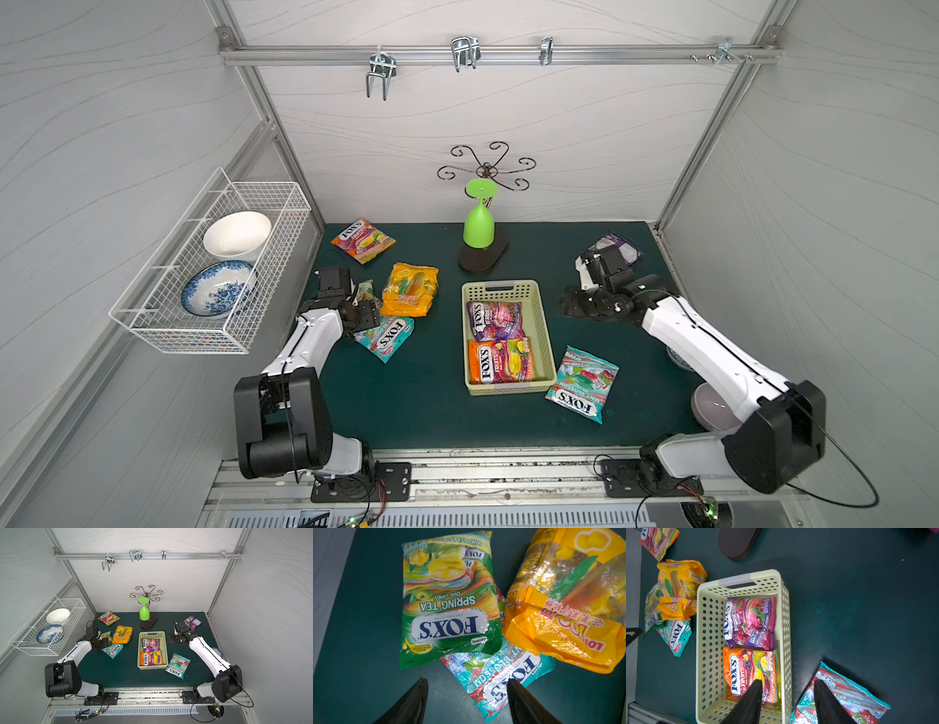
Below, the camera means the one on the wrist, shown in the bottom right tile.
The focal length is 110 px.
Laterally, the basket @ (710, 646) lies away from the gripper tips by 191 mm left.
Measured along the approach axis, the fingertips are short of the basket @ (710, 646) by 157 mm.
